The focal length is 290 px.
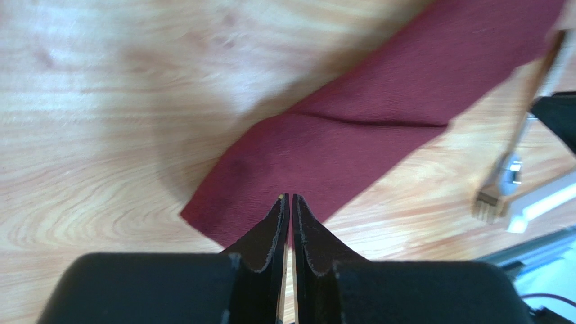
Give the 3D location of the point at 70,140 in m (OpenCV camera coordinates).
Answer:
(-0.104, -0.012, 0.136)

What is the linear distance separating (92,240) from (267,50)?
14.6cm

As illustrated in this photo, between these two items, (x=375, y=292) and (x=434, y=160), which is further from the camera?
(x=434, y=160)

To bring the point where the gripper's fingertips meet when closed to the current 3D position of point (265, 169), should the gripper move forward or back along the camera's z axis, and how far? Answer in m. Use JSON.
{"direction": "forward", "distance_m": 0.022}

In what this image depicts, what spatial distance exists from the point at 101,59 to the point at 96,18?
0.053 ft

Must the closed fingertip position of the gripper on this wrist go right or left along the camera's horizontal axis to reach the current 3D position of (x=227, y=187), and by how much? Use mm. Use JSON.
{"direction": "left", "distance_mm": 37}

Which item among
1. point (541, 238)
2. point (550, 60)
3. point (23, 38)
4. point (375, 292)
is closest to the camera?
point (375, 292)

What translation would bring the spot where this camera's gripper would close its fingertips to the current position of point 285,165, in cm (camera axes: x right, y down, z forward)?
(-0.3, -1.8, 2.6)

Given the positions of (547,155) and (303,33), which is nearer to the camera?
(303,33)

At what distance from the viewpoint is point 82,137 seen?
13.8 cm

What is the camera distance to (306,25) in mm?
155

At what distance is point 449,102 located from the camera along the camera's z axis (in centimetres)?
20.8

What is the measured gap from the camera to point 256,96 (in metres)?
0.164

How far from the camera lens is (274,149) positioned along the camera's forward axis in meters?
0.169

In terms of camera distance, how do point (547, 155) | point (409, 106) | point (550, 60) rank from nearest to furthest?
1. point (409, 106)
2. point (550, 60)
3. point (547, 155)

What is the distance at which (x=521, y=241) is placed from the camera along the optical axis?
0.484 m

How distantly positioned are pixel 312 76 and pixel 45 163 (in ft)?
0.468

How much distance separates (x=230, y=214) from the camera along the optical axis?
0.174 metres

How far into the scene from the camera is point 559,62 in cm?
25.0

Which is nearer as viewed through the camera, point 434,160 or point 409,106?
point 409,106

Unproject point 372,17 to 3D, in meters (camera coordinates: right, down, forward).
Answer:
(0.046, -0.085, 0.168)

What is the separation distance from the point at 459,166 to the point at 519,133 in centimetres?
8.1

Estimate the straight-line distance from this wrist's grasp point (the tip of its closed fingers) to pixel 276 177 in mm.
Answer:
31

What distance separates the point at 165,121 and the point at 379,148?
136 mm

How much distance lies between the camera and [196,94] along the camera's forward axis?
0.491 feet

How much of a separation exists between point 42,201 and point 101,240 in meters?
0.038

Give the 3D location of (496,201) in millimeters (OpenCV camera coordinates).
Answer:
(234, 42, 330)
